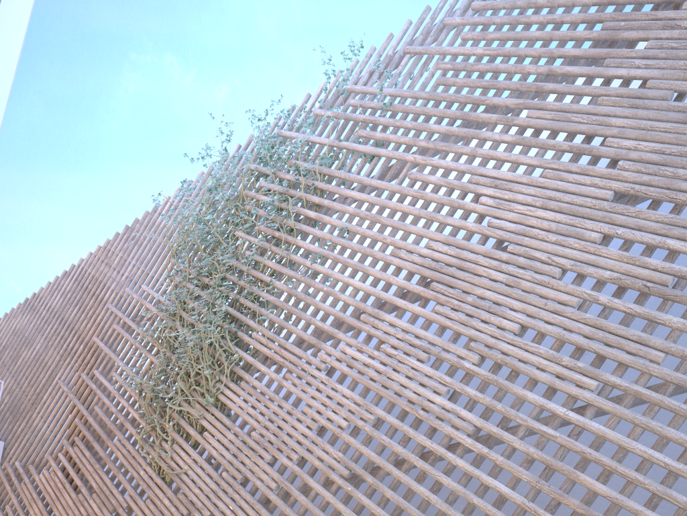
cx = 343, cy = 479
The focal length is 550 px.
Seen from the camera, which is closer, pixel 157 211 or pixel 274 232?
pixel 274 232

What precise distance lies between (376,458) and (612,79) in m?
1.74

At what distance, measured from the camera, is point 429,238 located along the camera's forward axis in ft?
7.69

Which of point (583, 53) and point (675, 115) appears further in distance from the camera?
point (583, 53)

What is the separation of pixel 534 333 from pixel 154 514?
7.89ft

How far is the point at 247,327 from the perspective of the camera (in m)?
2.94

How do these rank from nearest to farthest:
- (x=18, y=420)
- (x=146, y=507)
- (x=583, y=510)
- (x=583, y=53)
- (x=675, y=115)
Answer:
(x=583, y=510), (x=675, y=115), (x=583, y=53), (x=146, y=507), (x=18, y=420)

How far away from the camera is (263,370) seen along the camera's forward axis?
267 cm

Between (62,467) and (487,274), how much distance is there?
2.89 m

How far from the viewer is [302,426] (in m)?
2.42

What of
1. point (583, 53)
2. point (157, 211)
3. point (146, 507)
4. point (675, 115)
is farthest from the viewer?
point (157, 211)

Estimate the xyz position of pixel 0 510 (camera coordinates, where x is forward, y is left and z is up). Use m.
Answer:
(3.77, 2.34, -0.20)

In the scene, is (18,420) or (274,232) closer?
(274,232)

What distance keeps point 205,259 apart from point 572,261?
7.06 ft

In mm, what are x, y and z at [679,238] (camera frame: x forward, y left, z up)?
(1767, -1075, 772)

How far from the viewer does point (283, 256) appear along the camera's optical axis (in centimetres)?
288

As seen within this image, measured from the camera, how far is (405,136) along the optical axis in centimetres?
270

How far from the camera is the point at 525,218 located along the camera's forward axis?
2.09 m

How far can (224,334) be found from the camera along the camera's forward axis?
2.85 meters

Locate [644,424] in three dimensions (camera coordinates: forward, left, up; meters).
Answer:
(1.65, -0.90, 0.17)

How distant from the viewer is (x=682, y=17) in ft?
6.50

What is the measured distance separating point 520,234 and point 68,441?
298 cm

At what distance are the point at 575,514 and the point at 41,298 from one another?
4.62 meters
